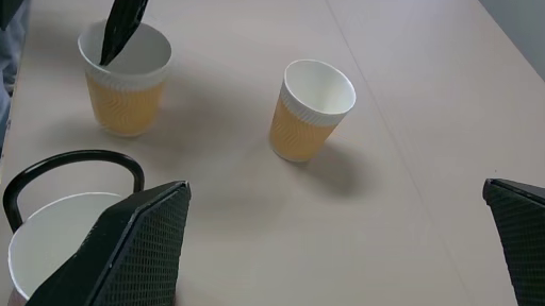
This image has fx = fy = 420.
The longest side of the cup at (317, 96) is approximately 3.9 in.
Seen from the camera, the cup at (317, 96) lies at a depth of 17.0 in.
The physical width of the cup at (317, 96) comes out to 2.4 in.
